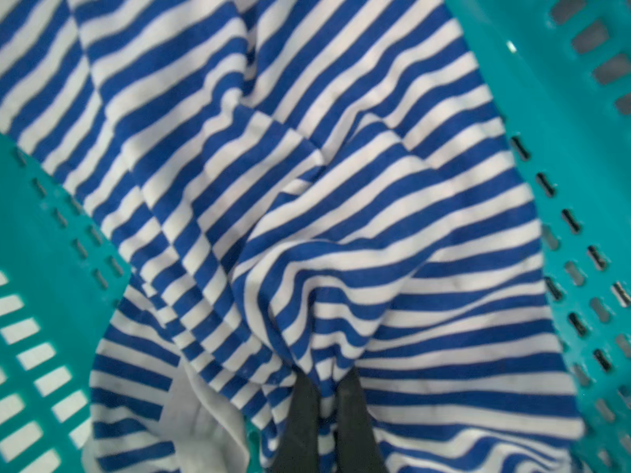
[request] The point at 218,315: less than 22cm from camera?
[reply] Yes.
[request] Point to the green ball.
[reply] Green ball not found.
[request] From where this photo was taken, how far away is the point at 225,127, in centimeters? Number only.
[reply] 8.4
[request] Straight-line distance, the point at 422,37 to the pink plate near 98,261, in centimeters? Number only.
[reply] Not found.
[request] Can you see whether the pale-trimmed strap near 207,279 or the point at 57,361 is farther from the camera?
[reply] Not in view.
[request] Is a teal basket in the frame?
[reply] Yes.
